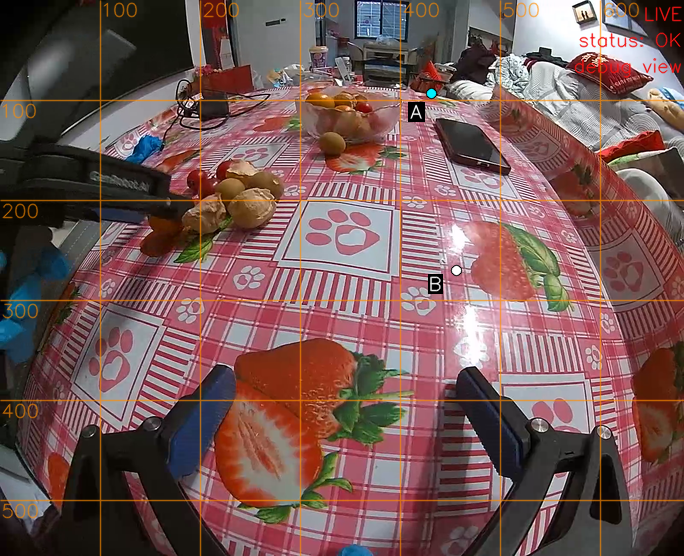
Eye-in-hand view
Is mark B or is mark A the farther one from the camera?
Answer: mark A
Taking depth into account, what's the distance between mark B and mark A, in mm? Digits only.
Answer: 2441
